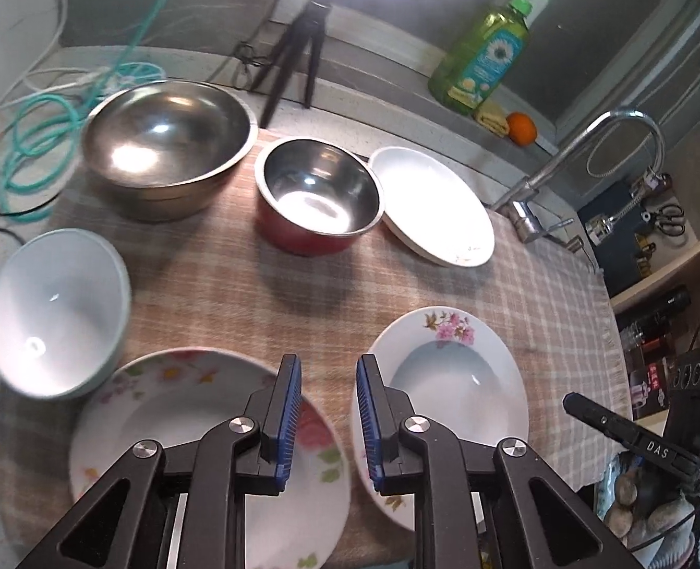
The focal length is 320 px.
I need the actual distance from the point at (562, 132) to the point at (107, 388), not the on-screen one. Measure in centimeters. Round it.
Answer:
101 centimeters
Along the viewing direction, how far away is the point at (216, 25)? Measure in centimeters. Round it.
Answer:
32 centimeters
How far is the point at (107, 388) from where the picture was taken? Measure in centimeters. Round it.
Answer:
15 centimeters
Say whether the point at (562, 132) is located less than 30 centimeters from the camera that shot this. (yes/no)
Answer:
no
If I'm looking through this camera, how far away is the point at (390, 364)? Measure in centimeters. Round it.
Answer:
25 centimeters
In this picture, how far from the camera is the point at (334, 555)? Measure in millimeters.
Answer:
181 millimeters
